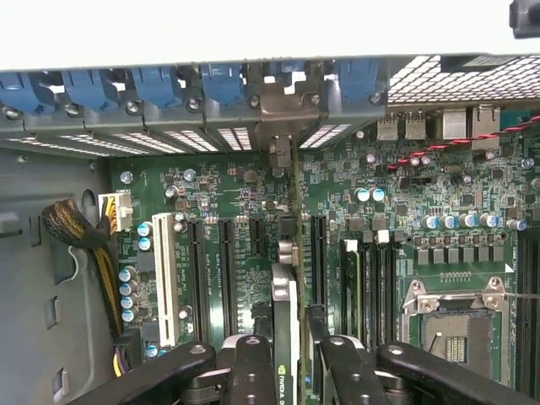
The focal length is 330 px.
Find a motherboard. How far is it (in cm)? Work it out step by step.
Position in the image: (406, 228)
Opposite edges: (119, 266), (517, 256)
Span in the image = √((517 - 119)² + (266 - 256)²) = 398 px
Physical span ≈ 27.4 cm
Distance from the camera = focal length × physical span / span in the image = 330 × 27.4 / 398 = 22.7 cm
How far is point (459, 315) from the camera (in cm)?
22.9
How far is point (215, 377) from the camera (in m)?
0.093
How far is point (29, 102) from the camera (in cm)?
10.0
